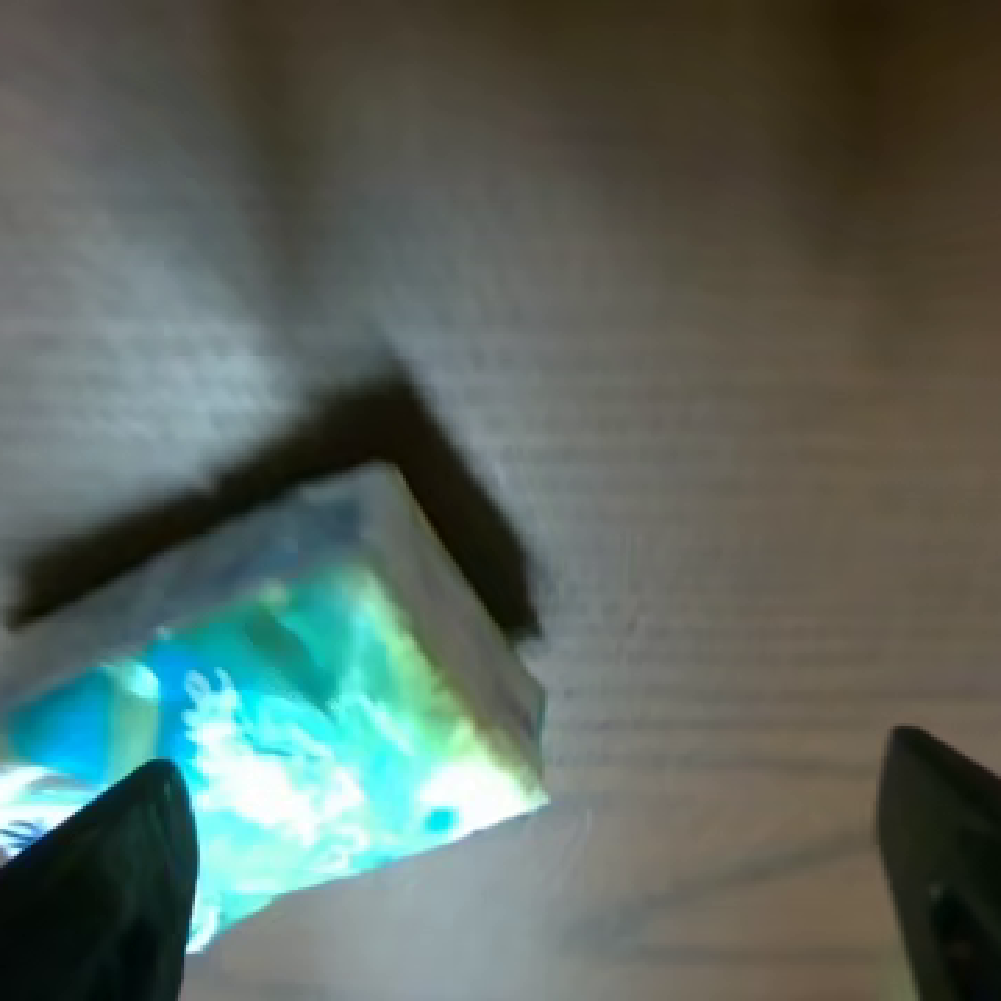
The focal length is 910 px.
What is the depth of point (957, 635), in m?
0.166
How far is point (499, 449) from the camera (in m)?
0.136
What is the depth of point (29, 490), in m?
0.132
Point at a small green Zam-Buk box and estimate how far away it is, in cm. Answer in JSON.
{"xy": [293, 663], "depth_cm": 11.6}
